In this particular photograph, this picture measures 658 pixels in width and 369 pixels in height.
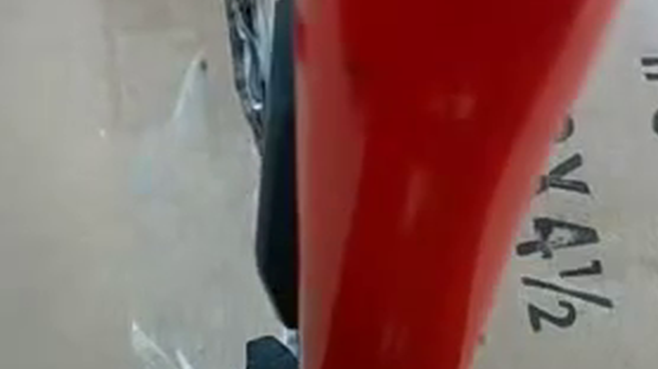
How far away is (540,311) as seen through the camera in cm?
24.3

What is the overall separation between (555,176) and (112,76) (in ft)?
0.508

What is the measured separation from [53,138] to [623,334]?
0.203 metres

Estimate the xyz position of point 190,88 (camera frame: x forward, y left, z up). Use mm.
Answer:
(269, 49, 33)

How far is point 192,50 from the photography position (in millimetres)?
271

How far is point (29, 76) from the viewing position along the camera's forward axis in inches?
10.94

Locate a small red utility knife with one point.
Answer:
(439, 143)

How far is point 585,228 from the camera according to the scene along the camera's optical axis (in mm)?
246

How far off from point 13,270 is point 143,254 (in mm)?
49

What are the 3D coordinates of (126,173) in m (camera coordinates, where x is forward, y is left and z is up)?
(0.267, 0.071, 0.004)

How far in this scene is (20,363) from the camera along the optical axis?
26.0 centimetres

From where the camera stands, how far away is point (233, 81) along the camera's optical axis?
268 millimetres

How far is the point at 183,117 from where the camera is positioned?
0.879ft

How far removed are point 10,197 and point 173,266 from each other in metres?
0.067

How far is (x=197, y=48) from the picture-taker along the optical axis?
271mm
